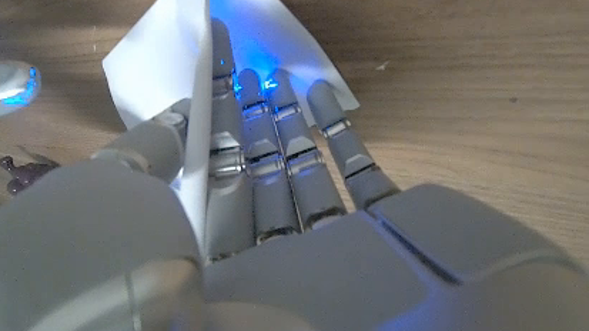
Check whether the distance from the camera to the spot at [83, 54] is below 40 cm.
Yes

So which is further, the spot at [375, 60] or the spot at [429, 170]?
The spot at [429, 170]

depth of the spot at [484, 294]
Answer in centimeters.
6 cm

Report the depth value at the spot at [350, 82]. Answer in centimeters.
16 cm

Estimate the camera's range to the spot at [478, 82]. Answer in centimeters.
14 cm

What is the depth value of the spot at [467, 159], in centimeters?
17 cm

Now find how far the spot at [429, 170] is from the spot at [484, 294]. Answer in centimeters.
13 cm

